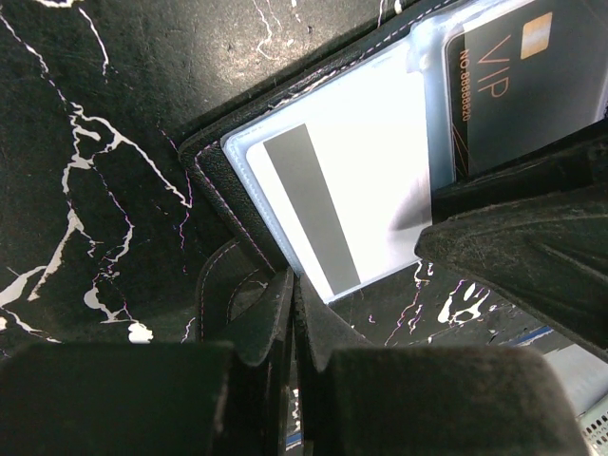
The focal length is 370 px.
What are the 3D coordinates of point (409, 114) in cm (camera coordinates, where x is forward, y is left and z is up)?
(11.6, -3.5, 3.6)

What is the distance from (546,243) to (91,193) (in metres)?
0.132

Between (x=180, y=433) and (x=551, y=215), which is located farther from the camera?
(x=551, y=215)

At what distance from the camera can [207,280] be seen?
0.136 meters

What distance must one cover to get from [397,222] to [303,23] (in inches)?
3.10

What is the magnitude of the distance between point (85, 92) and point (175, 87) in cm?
2.1

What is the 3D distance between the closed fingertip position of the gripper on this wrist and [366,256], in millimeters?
31

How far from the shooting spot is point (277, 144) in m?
0.108

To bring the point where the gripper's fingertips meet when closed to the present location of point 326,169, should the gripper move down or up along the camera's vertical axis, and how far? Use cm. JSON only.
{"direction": "up", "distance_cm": 3.8}

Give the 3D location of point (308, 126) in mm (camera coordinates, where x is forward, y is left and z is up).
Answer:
(107, -3, 30)

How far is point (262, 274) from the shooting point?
0.470 ft

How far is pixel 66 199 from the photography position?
0.331 ft

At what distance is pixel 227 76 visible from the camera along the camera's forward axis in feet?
0.319

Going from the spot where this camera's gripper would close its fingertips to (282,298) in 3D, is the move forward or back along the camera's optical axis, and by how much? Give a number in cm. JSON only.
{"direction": "back", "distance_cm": 4.0}

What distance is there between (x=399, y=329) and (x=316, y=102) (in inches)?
6.23

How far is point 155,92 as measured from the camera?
0.305 ft

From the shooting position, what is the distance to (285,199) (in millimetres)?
120

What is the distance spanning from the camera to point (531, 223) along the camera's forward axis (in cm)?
10.8

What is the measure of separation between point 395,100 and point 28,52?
0.093 metres

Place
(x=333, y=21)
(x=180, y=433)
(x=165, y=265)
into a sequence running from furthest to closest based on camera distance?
(x=165, y=265) → (x=333, y=21) → (x=180, y=433)

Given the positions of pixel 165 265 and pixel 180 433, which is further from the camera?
pixel 165 265

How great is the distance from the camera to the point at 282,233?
0.129 m

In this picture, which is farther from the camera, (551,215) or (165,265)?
(165,265)

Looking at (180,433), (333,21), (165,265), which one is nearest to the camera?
(180,433)

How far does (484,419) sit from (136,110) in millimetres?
97

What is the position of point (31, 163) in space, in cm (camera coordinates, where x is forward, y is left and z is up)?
(9.2, 6.7, 1.7)

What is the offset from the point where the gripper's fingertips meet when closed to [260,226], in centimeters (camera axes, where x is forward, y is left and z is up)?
(-2.4, 1.0, 2.0)
